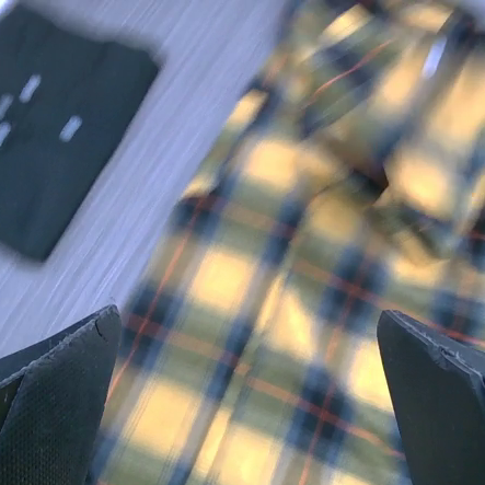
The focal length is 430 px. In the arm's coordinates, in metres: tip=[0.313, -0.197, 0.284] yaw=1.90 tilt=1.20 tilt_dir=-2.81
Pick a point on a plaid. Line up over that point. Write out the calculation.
Plaid: pixel (349, 275)
Going straight down, the gripper lands at: (253, 375)
Offset right in the image: about 0.095 m
Offset up in the image: about 0.094 m
Image right, in the arm's axes = (cos(yaw), sin(yaw)) = (cos(1.90), sin(1.90)) = (-0.323, 0.946)
Image up, in the arm's axes = (-sin(yaw), cos(yaw)) = (-0.946, -0.323)
Move = offset right * image right + offset up * image up = 0.095 * (-0.323, 0.946) + 0.094 * (-0.946, -0.323) = (-0.120, 0.060) m
Goal = tip + move = (0.313, -0.197) + (-0.120, 0.060) = (0.193, -0.137) m
Length of the move = sqrt((-0.120)^2 + 0.060^2) = 0.134 m
Lined up already (within 0.02 m)? 0.134 >= 0.02, so no
